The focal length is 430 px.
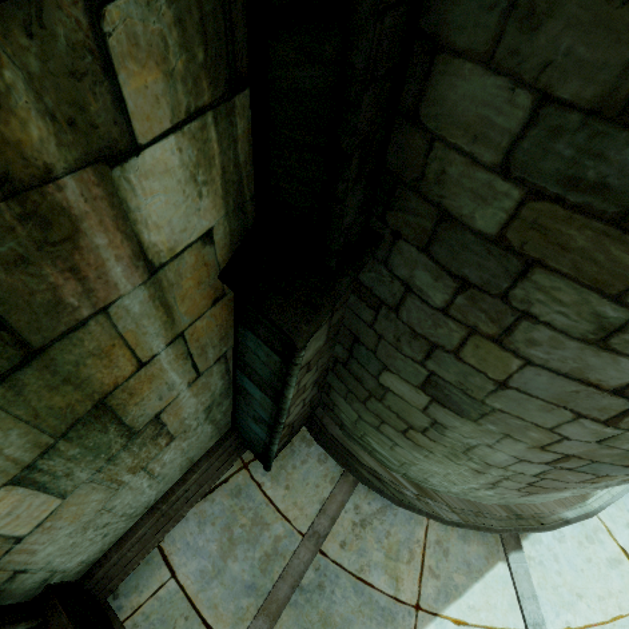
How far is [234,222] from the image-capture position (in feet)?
9.44

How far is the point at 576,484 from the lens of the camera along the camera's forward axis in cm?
450

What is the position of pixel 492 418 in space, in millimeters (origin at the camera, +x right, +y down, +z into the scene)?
(1373, 799, 3614)

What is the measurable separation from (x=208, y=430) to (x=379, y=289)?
331cm

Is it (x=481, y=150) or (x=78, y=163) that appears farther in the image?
(x=481, y=150)

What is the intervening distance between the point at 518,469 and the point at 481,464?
0.33m

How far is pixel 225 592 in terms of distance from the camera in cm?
546

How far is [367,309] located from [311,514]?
11.8ft

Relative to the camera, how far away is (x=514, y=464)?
4248mm

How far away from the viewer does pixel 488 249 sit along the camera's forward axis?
230 cm

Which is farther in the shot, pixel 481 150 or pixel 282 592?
pixel 282 592

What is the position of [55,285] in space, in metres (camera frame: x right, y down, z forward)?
(-1.28, -0.15, 1.98)

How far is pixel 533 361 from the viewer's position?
277cm

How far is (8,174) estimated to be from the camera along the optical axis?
57.4 inches

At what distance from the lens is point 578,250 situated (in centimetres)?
202

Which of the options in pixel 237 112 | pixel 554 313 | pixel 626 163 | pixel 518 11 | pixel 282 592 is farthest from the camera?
pixel 282 592

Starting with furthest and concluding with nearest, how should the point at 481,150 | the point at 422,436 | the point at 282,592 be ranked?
1. the point at 282,592
2. the point at 422,436
3. the point at 481,150

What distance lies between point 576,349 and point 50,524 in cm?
416

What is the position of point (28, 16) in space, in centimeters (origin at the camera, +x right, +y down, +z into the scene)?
(-91, -94, 119)

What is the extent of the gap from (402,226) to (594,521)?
18.9 ft

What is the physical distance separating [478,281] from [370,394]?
240 cm

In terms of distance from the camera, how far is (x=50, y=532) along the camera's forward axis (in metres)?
3.70
